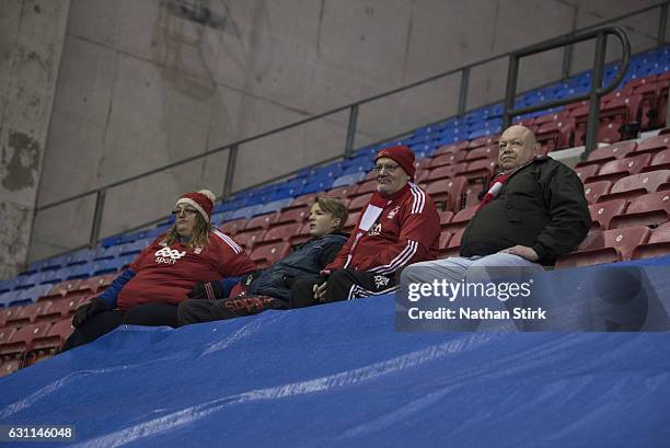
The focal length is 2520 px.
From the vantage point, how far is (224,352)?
30.8ft

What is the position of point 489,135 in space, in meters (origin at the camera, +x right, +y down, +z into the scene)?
(1.21, -0.70, 19.75)

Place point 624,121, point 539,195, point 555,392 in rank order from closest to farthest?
point 555,392 < point 539,195 < point 624,121

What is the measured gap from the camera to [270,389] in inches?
307

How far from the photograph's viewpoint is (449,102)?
27.8 m

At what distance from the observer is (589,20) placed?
29.3 m

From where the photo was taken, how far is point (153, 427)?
7.79 m

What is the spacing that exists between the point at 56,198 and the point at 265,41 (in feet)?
11.7

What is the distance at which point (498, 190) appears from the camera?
32.0 feet

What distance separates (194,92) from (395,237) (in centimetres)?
1504

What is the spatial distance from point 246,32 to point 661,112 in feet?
29.8

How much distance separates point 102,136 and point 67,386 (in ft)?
45.9

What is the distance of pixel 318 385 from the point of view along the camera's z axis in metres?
7.61

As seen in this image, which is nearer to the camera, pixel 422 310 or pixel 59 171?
pixel 422 310

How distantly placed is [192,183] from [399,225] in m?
14.9

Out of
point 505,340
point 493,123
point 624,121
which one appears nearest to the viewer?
point 505,340

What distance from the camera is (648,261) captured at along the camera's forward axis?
7.54 meters

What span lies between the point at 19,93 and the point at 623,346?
16.7 metres

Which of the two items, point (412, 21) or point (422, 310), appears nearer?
point (422, 310)

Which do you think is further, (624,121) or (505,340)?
(624,121)

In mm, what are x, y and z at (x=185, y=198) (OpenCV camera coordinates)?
(-715, -121, 12055)

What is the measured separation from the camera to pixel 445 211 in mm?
13930

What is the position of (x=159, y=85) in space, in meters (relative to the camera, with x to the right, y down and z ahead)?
(-1.72, -1.35, 24.70)
